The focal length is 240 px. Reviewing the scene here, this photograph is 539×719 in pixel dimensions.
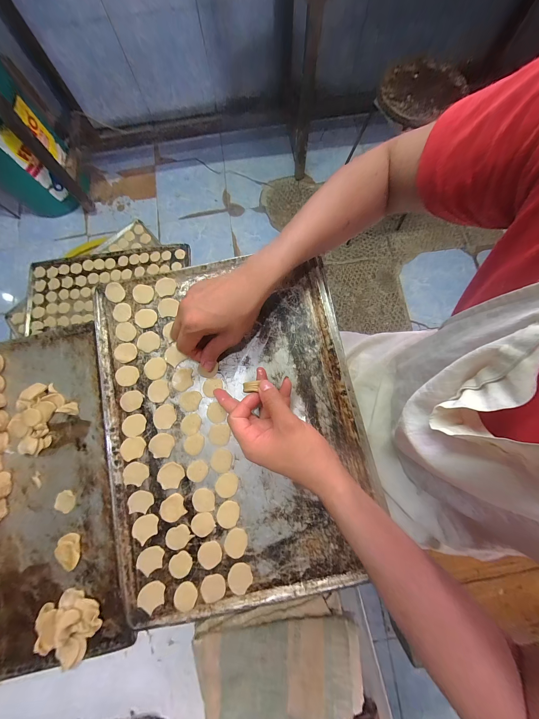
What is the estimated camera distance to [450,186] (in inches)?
9.09

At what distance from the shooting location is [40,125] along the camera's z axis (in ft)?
3.771

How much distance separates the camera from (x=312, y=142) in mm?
1364

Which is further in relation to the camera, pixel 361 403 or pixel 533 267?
pixel 361 403

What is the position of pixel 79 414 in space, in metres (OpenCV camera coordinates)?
(-0.295, 0.086, 0.372)

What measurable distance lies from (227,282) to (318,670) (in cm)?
46.3

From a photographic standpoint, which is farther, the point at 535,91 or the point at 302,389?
the point at 302,389

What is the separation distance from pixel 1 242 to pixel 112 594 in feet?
6.936

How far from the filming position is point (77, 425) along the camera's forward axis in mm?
370

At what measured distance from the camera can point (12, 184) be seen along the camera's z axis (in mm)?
1239

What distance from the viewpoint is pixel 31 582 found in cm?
34.4

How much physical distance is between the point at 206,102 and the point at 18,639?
7.571 ft

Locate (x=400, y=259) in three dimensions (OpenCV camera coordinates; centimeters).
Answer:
(68.9, -52.5, 126.1)

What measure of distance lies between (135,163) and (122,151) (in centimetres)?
11.8

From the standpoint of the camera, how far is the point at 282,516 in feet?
1.020

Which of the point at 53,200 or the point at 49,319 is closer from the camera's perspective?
the point at 49,319

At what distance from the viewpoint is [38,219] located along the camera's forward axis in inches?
56.56

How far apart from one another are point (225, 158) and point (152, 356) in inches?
63.34

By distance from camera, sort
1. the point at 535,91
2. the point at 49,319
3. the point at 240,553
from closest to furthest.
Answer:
1. the point at 535,91
2. the point at 240,553
3. the point at 49,319

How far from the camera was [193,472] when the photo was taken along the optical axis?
0.323 meters

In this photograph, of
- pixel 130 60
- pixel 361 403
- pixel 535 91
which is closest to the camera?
pixel 535 91

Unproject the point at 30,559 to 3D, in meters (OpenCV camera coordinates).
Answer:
(-0.345, 0.288, 0.345)

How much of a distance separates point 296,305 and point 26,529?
517mm
